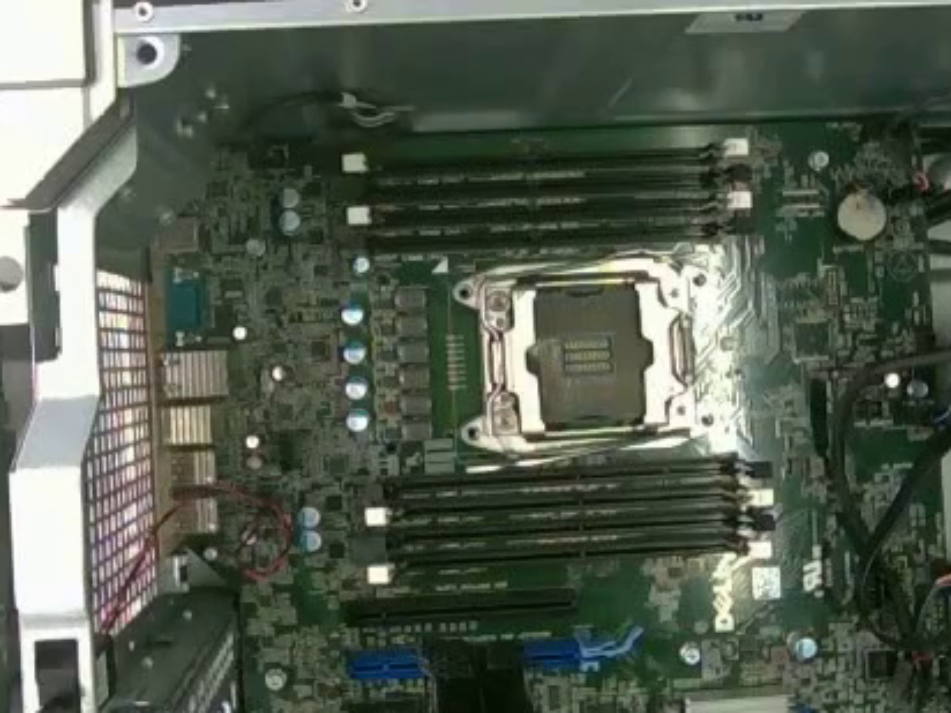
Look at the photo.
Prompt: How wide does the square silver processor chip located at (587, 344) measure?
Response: About 8.4 centimeters.

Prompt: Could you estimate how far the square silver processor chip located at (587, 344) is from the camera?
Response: Around 36.2 centimeters.

